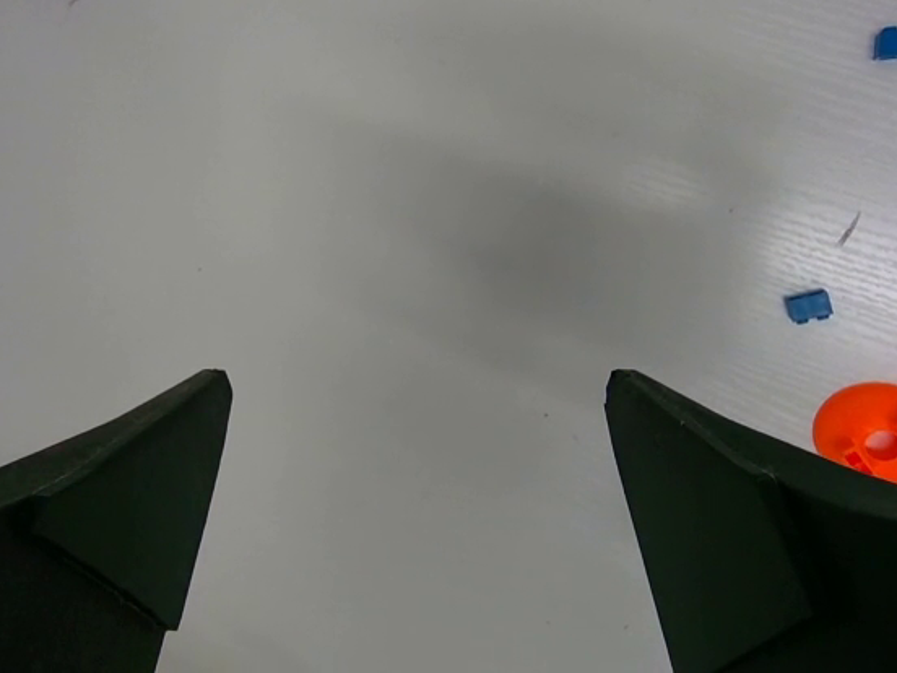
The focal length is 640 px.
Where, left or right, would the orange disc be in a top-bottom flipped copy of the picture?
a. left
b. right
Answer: b
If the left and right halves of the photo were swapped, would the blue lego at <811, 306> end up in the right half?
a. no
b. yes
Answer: a
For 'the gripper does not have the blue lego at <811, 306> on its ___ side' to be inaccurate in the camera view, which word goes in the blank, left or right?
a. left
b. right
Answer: b
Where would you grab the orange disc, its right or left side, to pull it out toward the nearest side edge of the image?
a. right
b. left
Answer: a
